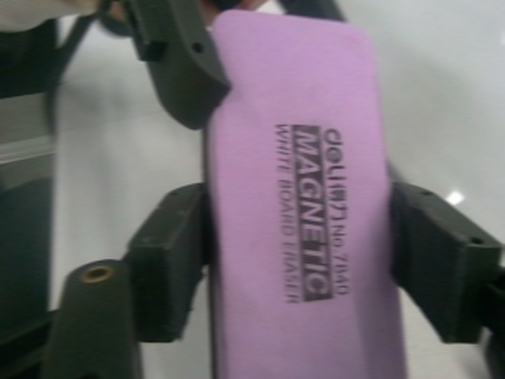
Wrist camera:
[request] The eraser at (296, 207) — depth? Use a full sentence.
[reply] The eraser at (296, 207) has a depth from the camera of 9.1 centimeters.
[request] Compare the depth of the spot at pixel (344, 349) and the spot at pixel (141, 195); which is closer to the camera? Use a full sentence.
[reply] Of the spot at pixel (344, 349) and the spot at pixel (141, 195), the shallower in depth is the spot at pixel (344, 349).
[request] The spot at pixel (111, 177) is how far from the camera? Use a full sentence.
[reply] In this image, the depth of the spot at pixel (111, 177) is roughly 23.7 centimeters.
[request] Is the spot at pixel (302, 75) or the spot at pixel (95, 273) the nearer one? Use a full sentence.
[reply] Comparing the spot at pixel (302, 75) and the spot at pixel (95, 273), the smaller distance from the camera belongs to the spot at pixel (95, 273).
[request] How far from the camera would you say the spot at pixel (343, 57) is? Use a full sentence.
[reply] Along the camera's viewing axis, the spot at pixel (343, 57) is 9.9 centimeters out.
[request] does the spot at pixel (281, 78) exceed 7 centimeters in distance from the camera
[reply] Yes
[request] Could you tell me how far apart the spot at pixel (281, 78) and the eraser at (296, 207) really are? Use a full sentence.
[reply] The spot at pixel (281, 78) and the eraser at (296, 207) sit about 3.6 centimeters from each other.
